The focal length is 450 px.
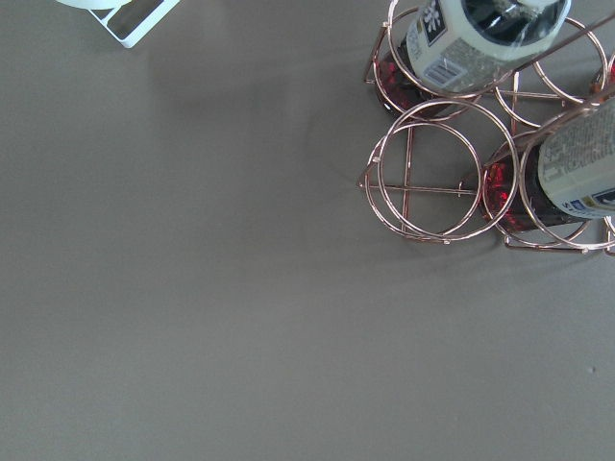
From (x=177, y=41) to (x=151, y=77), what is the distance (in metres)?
0.039

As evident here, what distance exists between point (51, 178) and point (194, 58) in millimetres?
162

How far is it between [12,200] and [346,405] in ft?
1.115

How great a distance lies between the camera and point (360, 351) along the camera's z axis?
385 millimetres

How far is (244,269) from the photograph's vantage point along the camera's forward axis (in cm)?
38.7

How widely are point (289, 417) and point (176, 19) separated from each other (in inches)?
14.14

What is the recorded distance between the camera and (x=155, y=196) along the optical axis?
38.7 cm

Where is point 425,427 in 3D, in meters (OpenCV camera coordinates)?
(0.101, 0.167, 0.383)

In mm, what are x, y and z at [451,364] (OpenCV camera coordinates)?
(123, 113, 385)

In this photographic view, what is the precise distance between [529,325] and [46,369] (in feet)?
1.374

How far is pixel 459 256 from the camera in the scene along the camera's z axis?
387mm

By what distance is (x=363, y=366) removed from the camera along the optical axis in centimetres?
38.5

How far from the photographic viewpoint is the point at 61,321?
15.16 inches

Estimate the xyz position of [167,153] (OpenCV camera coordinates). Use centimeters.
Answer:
(-12.2, -7.0, 38.8)

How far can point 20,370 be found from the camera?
38.4 centimetres

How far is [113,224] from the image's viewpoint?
0.387 m

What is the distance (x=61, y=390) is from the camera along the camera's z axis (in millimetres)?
383

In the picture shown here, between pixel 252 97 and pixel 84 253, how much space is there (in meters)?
0.199
